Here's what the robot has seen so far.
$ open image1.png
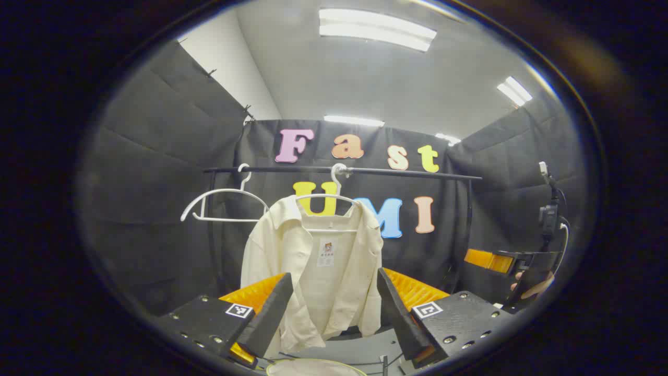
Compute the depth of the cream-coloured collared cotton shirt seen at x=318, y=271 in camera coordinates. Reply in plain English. I'd say 415 millimetres.
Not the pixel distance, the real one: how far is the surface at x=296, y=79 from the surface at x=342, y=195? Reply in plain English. Roughly 2475 millimetres.
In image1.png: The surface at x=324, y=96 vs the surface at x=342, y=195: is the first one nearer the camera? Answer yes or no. no
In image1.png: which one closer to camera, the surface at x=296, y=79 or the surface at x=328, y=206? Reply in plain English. I'd say the surface at x=328, y=206.
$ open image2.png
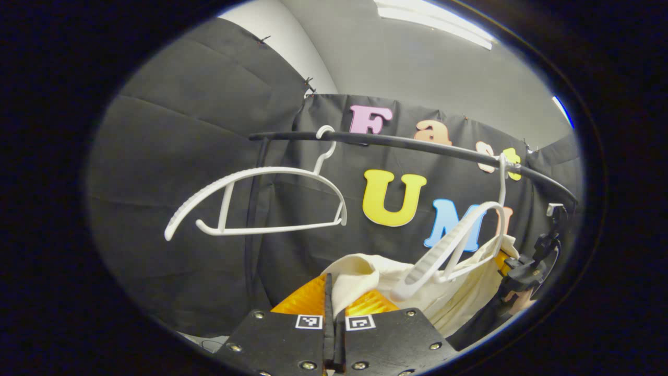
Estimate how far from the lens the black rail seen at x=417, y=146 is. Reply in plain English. The depth is 217 millimetres.
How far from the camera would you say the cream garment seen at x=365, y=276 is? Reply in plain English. 112 millimetres.
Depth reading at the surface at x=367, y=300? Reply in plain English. Maybe 89 millimetres.
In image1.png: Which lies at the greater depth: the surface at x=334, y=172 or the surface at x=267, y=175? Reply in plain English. I'd go with the surface at x=267, y=175.
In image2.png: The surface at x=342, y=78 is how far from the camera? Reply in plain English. The depth is 2325 millimetres.
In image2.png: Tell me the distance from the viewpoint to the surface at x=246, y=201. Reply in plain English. Close to 792 millimetres.
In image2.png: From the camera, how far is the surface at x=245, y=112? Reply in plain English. It's 694 millimetres away.
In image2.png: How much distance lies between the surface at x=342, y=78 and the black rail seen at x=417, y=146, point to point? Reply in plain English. I get 3044 millimetres.
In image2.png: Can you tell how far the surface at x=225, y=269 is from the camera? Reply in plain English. Around 642 millimetres.
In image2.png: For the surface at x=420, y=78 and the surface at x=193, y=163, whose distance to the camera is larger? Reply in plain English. The farther one is the surface at x=420, y=78.
